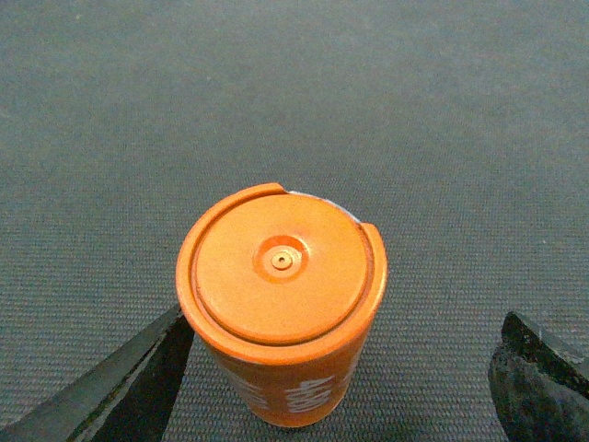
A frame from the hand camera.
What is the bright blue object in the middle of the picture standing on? The object in the middle is orange, not blue, and it stands on a dark grey surface.
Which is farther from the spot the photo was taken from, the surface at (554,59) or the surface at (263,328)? surface at (554,59)
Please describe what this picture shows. An orange, round-topped plastic object stands on a dark grey, finely textured surface, with dark gripper fingers on either side of it.
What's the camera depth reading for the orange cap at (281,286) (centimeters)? 7.2
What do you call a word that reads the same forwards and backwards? A palindrome
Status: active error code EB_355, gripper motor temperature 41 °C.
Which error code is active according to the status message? EB_355
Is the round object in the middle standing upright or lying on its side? Standing upright
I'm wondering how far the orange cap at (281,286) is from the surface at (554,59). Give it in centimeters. 34.4
